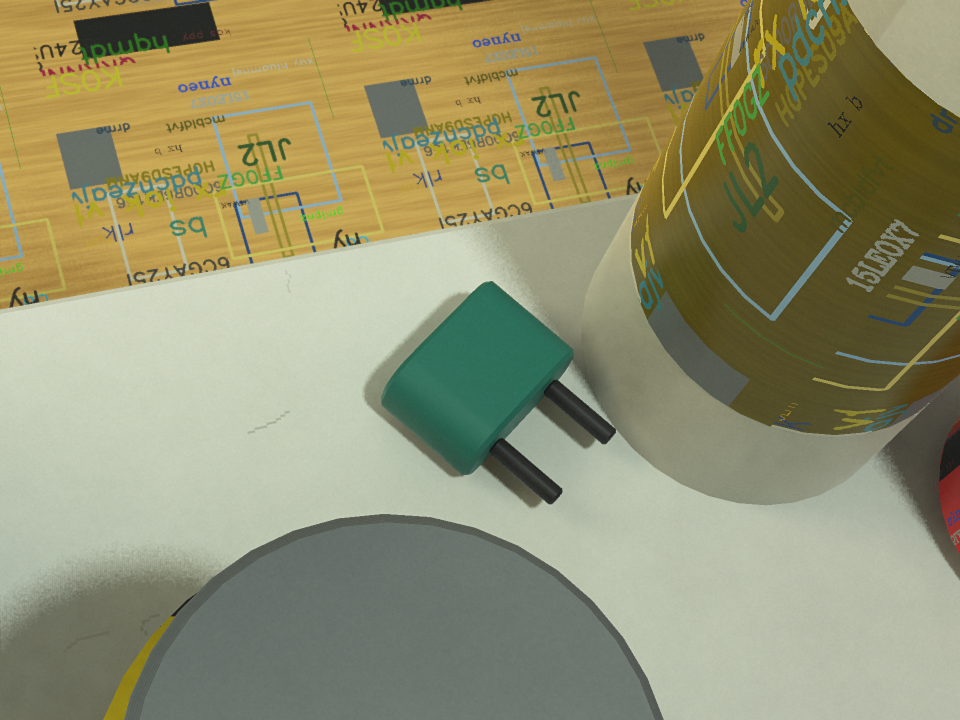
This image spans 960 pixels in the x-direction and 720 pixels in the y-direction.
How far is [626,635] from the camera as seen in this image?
403 mm

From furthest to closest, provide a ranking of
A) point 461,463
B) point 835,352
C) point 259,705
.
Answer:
point 461,463 → point 835,352 → point 259,705

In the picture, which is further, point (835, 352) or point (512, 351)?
point (512, 351)

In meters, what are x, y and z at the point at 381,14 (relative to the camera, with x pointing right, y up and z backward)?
(-0.064, 0.225, -1.248)

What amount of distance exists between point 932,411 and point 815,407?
3.06 inches

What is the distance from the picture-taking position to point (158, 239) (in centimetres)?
114.7

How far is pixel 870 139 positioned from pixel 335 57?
950 millimetres

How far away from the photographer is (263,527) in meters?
0.397

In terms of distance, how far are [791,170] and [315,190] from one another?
877mm

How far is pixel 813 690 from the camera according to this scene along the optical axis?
407 mm

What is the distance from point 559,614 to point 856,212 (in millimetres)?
92

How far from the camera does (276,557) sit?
265mm

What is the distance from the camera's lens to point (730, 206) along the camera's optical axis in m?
0.344

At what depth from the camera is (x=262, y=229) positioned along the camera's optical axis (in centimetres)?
116.4

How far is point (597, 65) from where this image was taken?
4.154ft

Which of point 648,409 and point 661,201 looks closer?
point 661,201

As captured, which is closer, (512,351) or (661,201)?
(661,201)

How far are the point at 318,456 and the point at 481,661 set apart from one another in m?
0.146

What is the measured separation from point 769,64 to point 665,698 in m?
0.144

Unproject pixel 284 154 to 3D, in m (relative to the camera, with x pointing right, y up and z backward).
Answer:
(-0.121, 0.128, -1.189)

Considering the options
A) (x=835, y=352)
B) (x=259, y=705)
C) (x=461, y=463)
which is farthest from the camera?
(x=461, y=463)

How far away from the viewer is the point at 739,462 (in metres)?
0.403

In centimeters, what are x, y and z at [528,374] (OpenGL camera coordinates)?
(1.0, -0.3, -40.2)
